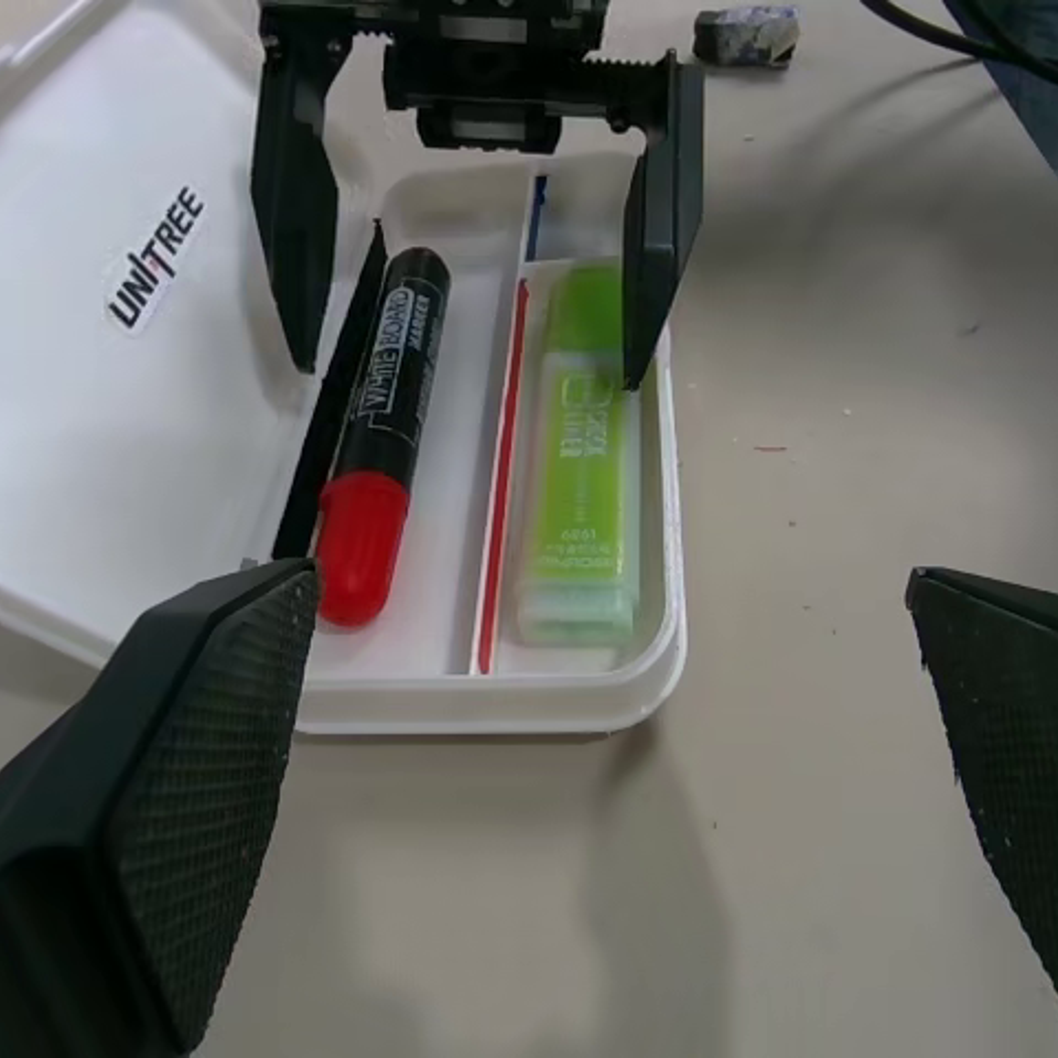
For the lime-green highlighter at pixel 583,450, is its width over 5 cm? nope
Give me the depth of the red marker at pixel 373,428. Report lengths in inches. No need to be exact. 8 in
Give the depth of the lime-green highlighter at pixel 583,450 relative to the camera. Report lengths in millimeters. 188 mm
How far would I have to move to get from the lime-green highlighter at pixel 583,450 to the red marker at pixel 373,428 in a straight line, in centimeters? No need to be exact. 5 cm
